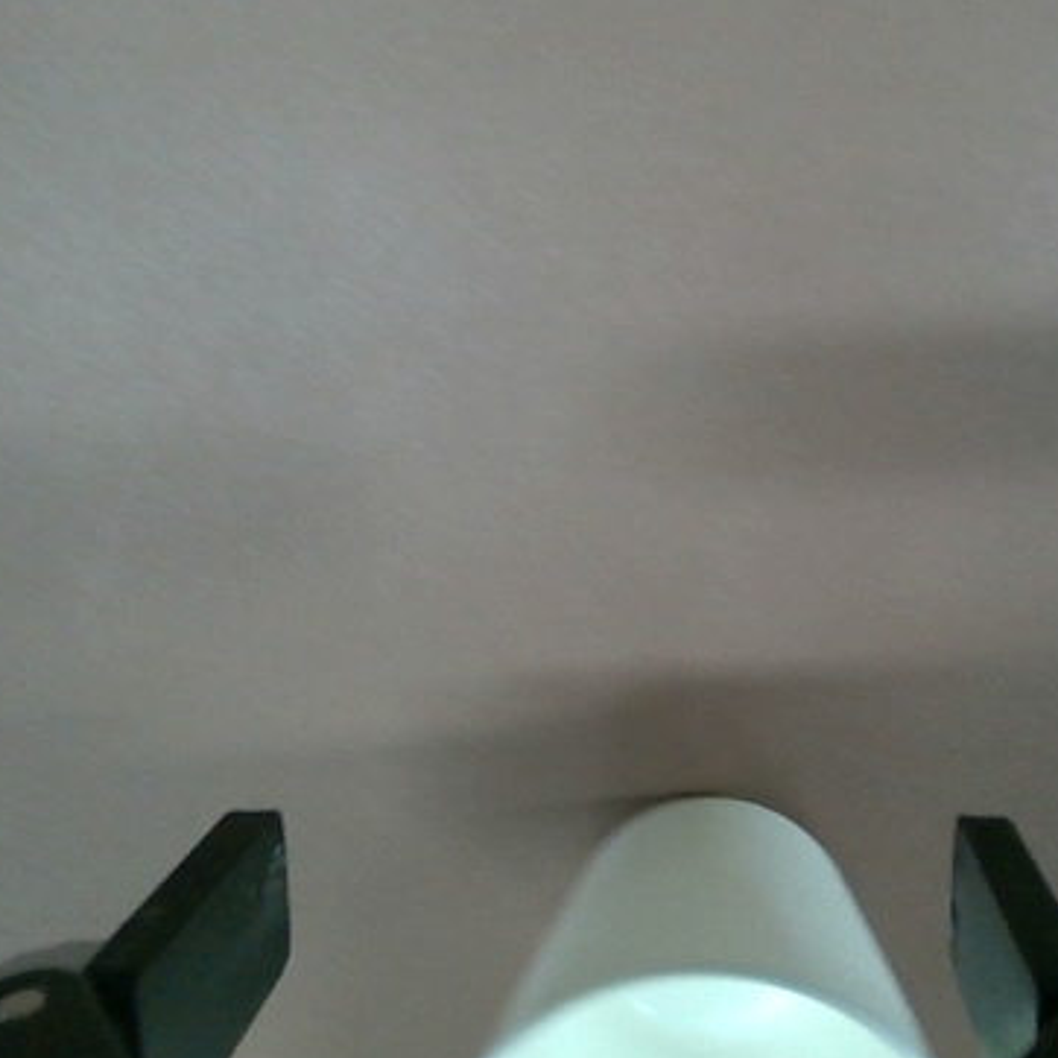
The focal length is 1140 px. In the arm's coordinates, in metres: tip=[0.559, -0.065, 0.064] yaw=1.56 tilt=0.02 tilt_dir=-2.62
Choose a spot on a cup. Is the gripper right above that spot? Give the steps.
Cup: pixel (697, 980)
Where the gripper would land: (644, 726)
Offset right in the picture ~ 0.011 m
Offset up in the picture ~ -0.009 m
Picture right, in the arm's axes = (cos(yaw), sin(yaw)) = (cos(1.56), sin(1.56)) = (0.011, 1.000)
Picture up, in the arm's axes = (-sin(yaw), cos(yaw)) = (-1.000, 0.011)
Move = offset right * picture right + offset up * picture up = 0.011 * (0.011, 1.000) + (-0.009) * (-1.000, 0.011) = (0.009, 0.011) m
Target = tip + move = (0.559, -0.065) + (0.009, 0.011) = (0.568, -0.054) m
Length of the move = sqrt(0.009**2 + 0.011**2) = 0.014 m
Lined up (within 0.02 m)? 0.014 < 0.02, so yes
